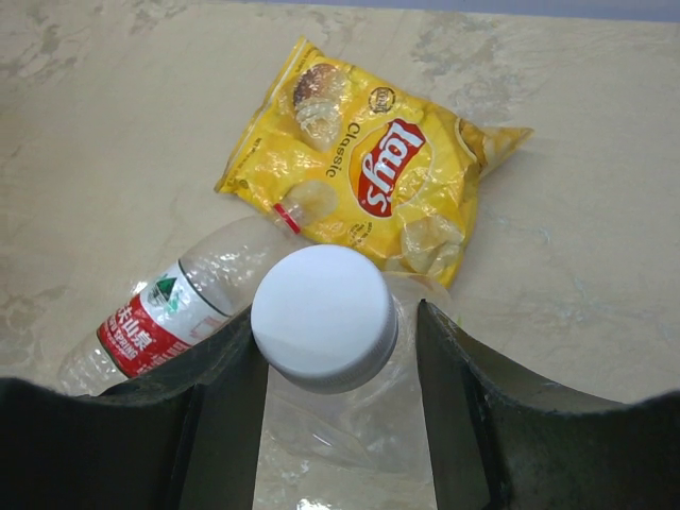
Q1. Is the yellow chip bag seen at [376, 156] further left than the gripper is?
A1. No

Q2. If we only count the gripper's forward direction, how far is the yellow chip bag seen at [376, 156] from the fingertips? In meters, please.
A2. 0.207 m ahead.

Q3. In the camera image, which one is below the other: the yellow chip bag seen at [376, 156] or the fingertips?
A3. In the camera image, the fingertips are below the yellow chip bag seen at [376, 156].

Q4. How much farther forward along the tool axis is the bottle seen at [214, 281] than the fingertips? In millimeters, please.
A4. Estimated 108 mm.

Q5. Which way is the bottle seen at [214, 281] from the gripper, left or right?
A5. The bottle seen at [214, 281]? left.

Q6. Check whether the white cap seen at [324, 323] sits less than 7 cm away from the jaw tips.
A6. Yes

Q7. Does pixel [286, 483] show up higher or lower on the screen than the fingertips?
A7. Pixel [286, 483] is lower in the picture.

